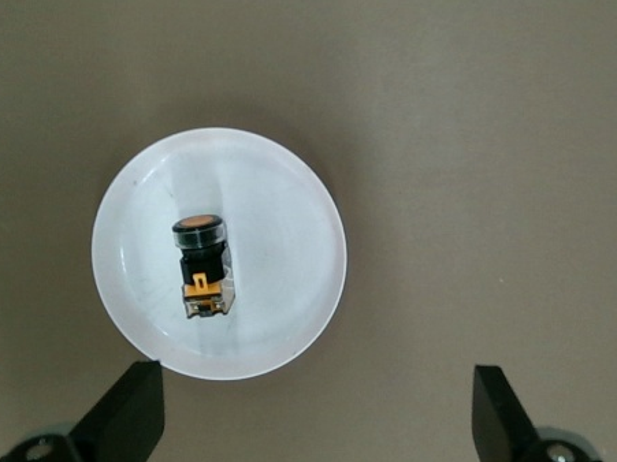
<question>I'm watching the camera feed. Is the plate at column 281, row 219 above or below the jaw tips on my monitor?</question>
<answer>Above</answer>
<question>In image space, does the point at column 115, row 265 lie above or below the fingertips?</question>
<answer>Above</answer>
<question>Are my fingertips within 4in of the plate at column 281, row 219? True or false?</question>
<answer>False</answer>
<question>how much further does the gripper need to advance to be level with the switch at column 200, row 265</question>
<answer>Approx. 7.7in</answer>
